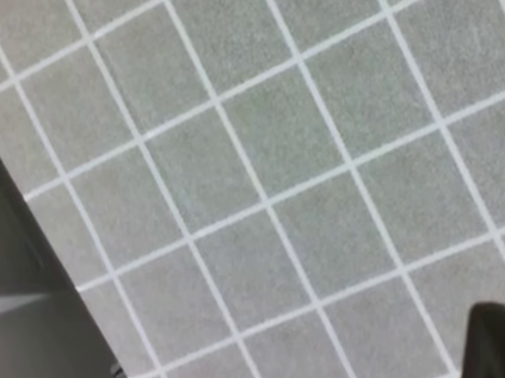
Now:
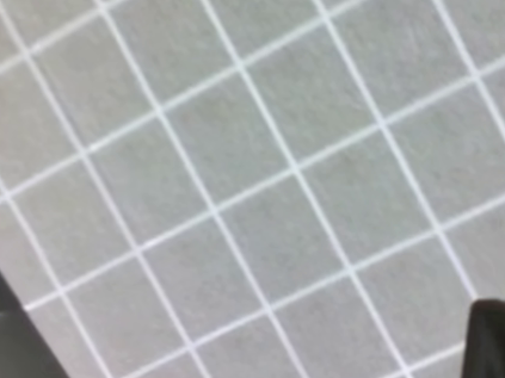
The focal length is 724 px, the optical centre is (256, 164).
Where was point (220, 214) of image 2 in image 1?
[273, 207]
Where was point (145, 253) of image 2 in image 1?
[196, 242]
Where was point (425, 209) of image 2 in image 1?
[483, 211]
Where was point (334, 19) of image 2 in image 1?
[396, 14]
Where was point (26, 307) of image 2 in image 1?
[78, 288]
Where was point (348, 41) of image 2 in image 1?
[411, 36]
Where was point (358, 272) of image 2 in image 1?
[410, 273]
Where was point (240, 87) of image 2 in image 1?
[299, 80]
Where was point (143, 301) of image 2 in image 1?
[193, 289]
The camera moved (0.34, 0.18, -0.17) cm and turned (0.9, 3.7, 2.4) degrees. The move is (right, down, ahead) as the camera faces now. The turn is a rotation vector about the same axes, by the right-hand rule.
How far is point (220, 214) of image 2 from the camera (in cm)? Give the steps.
Match in image 1: (273, 207)
Lens distortion: small
Corrected for the turn = (273, 207) rotated by (-0.9, -3.7, -2.4) degrees = (228, 219)
Parallax in x = 228 − 220 = 8 px, too small to triangulate
Depth ≈ 30.1 cm
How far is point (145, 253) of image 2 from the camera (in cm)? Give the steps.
Match in image 1: (196, 242)
Lens distortion: small
Corrected for the turn = (196, 242) rotated by (-0.9, -3.7, -2.4) degrees = (152, 258)
Parallax in x = 152 − 145 = 7 px, too small to triangulate
Depth ≈ 31.0 cm
